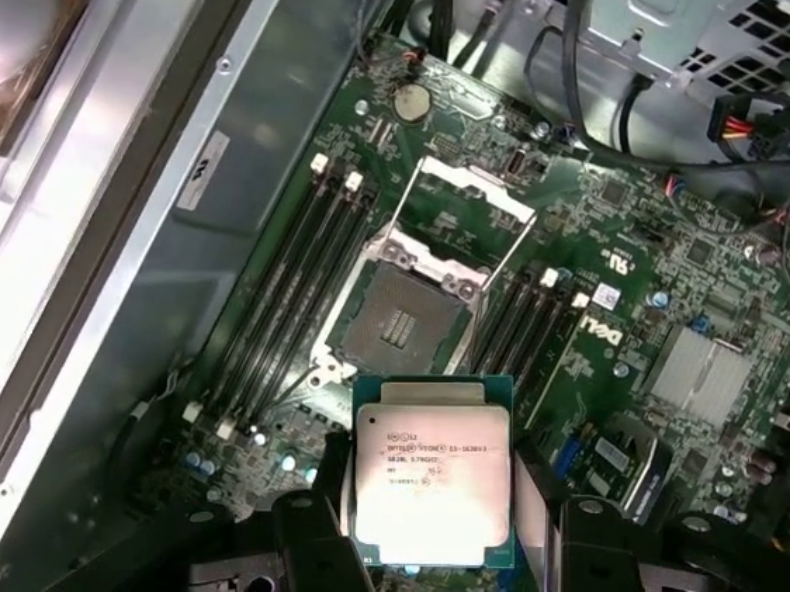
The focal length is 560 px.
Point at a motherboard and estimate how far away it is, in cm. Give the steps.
Position in the image: (446, 236)
Endpoints: (249, 262), (746, 503)
Size in pixels = sqrt((746 - 249)^2 + (503 - 262)^2) = 552 px
Actual size ≈ 30.8 cm
Distance = focal length * actual size / size in pixels = 560 * 30.8 / 552 = 31.2 cm
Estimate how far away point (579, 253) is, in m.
0.31
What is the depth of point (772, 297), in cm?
31.0
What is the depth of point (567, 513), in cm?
10.4
